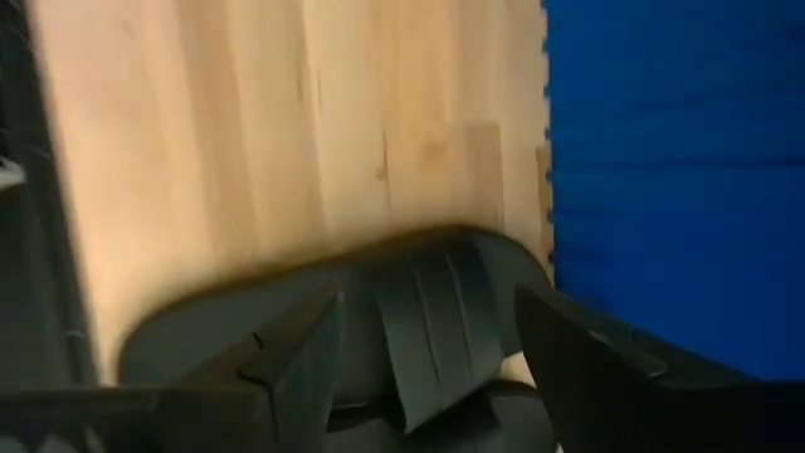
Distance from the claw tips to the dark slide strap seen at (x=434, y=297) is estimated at 12.8 centimetres.
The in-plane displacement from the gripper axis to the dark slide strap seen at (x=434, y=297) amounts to 0.9 centimetres right and 6.4 centimetres down.
